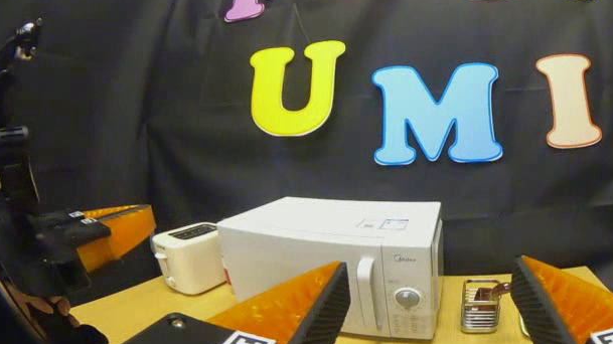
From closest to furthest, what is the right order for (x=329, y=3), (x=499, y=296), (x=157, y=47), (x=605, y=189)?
(x=499, y=296), (x=605, y=189), (x=329, y=3), (x=157, y=47)

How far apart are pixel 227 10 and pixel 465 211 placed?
1122 mm

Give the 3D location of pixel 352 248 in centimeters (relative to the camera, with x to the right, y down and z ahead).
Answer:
(6.9, 14.4, 51.9)

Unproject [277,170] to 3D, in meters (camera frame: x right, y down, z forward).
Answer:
(-0.092, -0.004, 1.009)

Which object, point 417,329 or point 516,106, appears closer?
point 417,329

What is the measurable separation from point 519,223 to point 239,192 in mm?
863

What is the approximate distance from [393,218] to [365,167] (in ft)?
0.943

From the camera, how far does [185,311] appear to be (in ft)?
2.218

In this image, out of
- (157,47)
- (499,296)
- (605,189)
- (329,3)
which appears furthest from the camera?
(157,47)

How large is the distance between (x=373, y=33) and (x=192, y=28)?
2.463 ft

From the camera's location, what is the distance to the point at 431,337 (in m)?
0.485

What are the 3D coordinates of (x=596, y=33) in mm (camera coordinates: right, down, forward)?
(785, -442, 553)

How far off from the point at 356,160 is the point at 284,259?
0.427m

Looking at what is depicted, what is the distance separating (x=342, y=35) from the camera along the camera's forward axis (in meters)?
0.893

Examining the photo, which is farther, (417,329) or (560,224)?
(560,224)

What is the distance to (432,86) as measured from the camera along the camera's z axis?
79.5 centimetres

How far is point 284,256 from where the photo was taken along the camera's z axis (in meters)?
0.589

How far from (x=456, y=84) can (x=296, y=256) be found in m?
0.638

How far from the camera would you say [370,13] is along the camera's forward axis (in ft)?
2.798

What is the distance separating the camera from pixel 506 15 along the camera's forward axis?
681 mm

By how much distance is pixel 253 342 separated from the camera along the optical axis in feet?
0.287

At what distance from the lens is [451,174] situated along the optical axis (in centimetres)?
79.4
